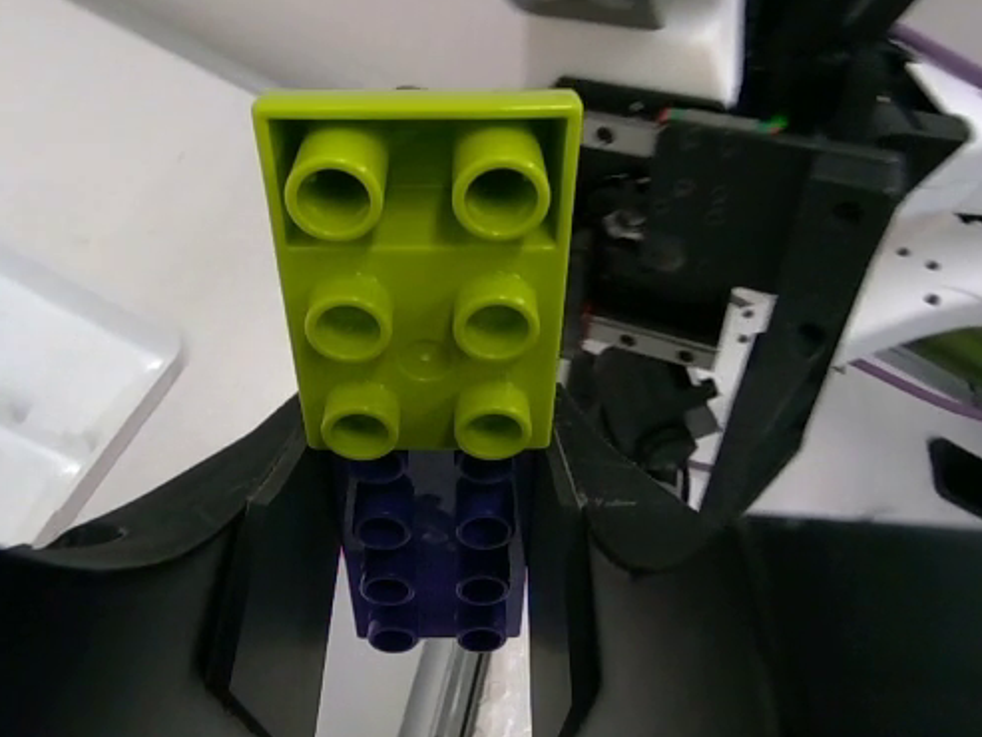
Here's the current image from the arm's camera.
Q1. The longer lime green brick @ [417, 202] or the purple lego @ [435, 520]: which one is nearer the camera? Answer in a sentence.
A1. When the longer lime green brick @ [417, 202] and the purple lego @ [435, 520] are compared by distance to the camera, the closer is the longer lime green brick.

